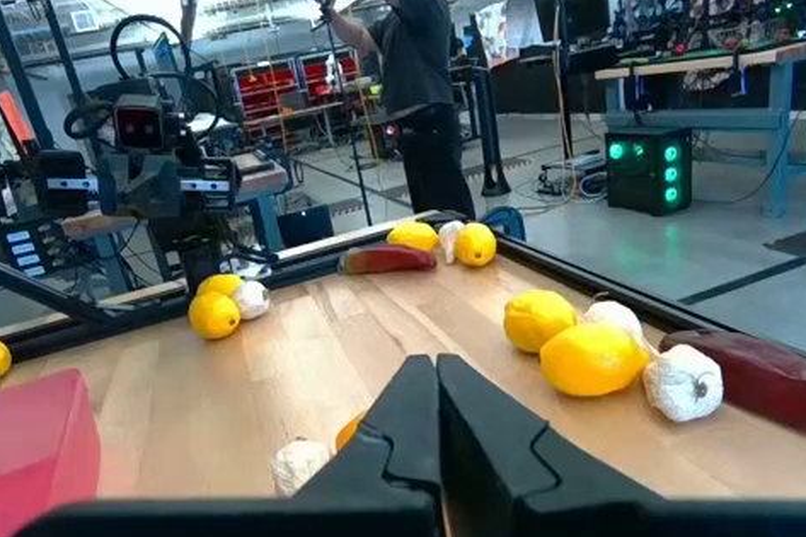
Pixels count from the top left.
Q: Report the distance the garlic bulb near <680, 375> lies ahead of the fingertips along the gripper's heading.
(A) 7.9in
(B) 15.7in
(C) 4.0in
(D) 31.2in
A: A
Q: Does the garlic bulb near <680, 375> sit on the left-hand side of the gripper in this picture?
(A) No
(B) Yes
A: A
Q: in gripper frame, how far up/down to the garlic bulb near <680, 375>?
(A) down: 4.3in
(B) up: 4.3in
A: A
